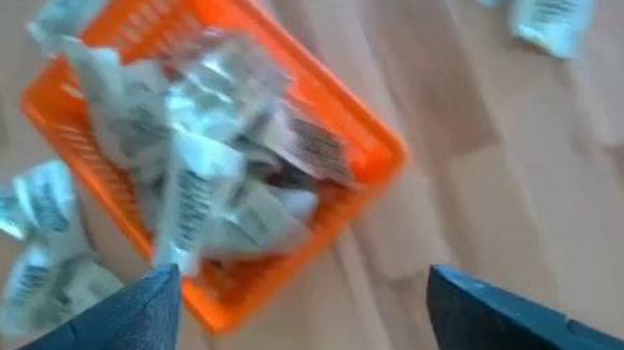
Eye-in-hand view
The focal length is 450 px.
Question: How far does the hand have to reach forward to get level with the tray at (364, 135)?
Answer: Still 0.101 m.

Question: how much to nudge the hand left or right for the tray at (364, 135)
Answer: From here, 0.032 m to the right.

